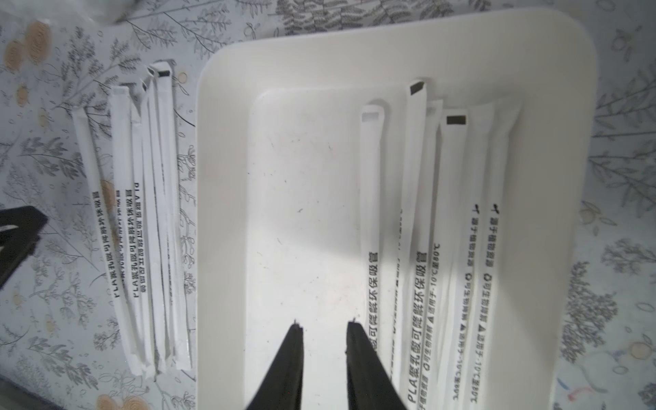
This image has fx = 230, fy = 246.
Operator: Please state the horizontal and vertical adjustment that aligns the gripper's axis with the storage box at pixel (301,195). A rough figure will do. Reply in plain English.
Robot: In its own frame, the gripper should go toward the storage box at pixel (301,195) by 0.02 meters to the left and 0.02 meters up.
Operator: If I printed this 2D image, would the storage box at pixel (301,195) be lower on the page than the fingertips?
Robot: No.
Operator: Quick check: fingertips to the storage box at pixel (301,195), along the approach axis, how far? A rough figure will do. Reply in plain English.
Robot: The fingertips would come level with the storage box at pixel (301,195) after a forward move of 0.08 meters.
